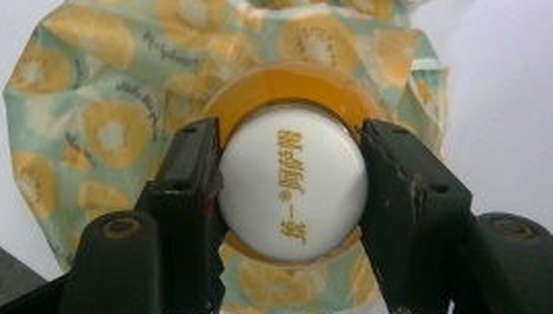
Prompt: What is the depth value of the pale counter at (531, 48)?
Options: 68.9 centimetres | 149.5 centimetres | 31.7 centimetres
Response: 31.7 centimetres

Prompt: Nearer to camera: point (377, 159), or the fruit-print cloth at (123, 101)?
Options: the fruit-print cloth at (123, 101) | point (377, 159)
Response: point (377, 159)

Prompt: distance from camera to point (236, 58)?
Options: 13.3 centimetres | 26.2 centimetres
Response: 26.2 centimetres

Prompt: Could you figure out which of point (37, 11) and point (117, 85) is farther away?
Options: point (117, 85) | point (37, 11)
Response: point (37, 11)

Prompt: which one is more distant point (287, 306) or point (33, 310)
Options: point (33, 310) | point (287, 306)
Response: point (287, 306)

